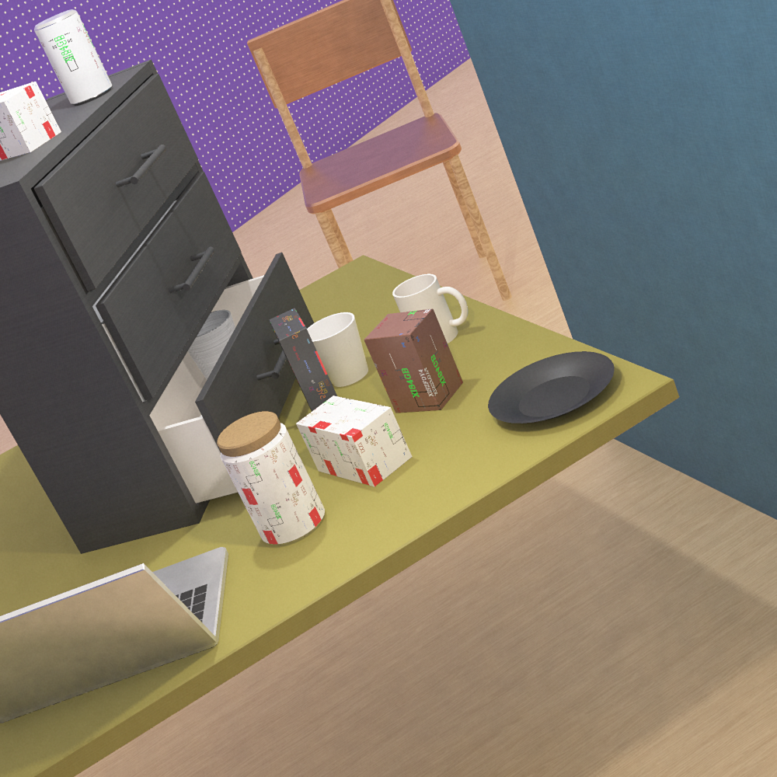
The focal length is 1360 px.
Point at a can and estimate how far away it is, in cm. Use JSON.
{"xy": [73, 57], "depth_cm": 192.3}
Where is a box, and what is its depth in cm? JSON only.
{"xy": [303, 358], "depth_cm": 183.9}
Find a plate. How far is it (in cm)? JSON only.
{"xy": [551, 387], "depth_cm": 178.0}
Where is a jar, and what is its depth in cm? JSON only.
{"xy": [270, 478], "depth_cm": 164.5}
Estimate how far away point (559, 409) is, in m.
1.719
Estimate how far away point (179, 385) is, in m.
2.146
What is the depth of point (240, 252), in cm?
219.0
